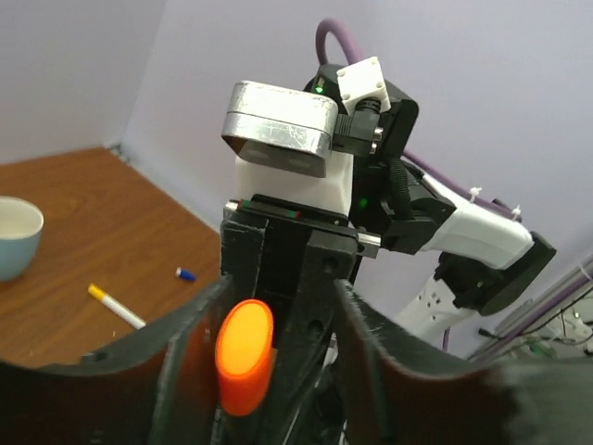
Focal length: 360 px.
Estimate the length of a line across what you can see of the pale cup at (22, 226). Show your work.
Real size ≈ 11.4 cm
Edges: (22, 199), (22, 273)
Apparent size = 273 − 199 = 74 px
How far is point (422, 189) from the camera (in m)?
0.287
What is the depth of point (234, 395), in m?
0.103
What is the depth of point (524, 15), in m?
0.596
